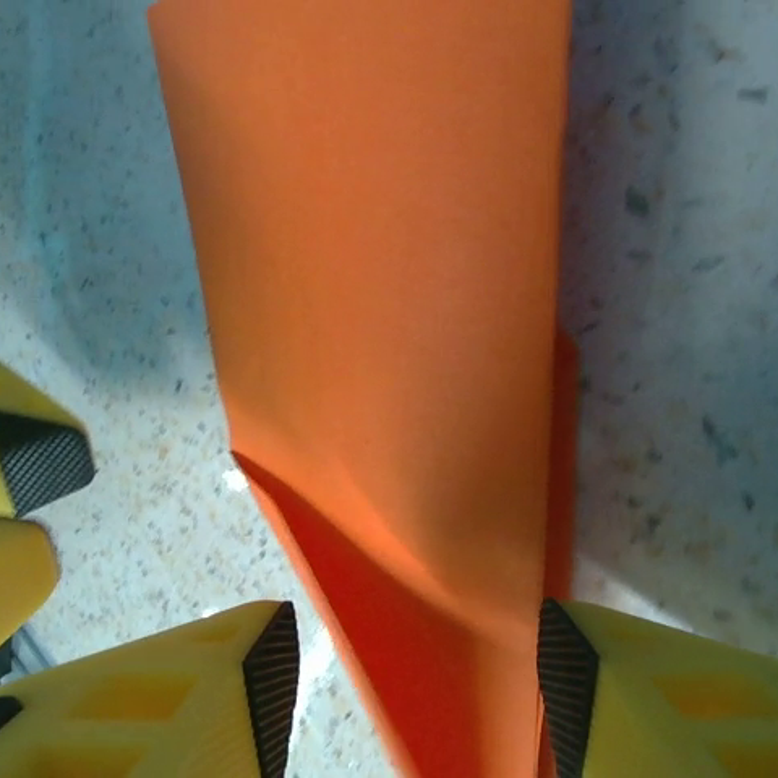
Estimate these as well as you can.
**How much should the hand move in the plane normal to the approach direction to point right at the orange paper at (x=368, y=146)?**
Left by 0.8 cm, up by 6.3 cm.

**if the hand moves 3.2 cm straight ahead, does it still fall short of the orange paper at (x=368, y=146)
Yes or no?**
Yes.

